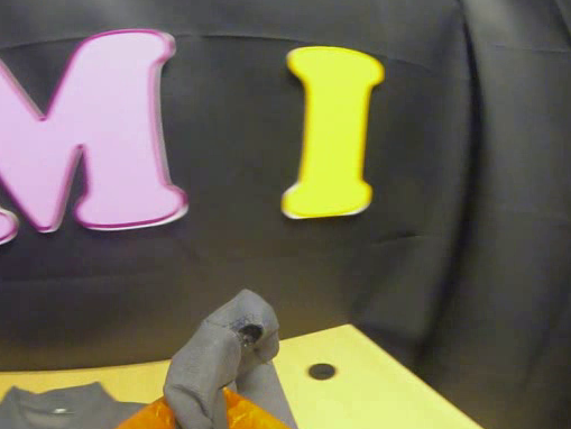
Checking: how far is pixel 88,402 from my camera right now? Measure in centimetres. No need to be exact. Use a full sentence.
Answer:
In camera coordinates, pixel 88,402 has a depth of 43 cm.
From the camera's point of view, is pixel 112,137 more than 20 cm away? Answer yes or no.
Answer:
Yes.
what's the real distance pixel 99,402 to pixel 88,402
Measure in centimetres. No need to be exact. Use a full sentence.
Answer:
The direct distance between pixel 99,402 and pixel 88,402 works out to 2 cm.
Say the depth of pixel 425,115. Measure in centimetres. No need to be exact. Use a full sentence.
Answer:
From the viewpoint of this photo, pixel 425,115 is 64 cm away.
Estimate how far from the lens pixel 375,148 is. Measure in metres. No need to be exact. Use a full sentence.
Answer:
Pixel 375,148 appears at a camera distance of 0.61 m.
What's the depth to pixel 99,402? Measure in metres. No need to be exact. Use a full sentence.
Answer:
The camera is separated from pixel 99,402 by 0.44 m.
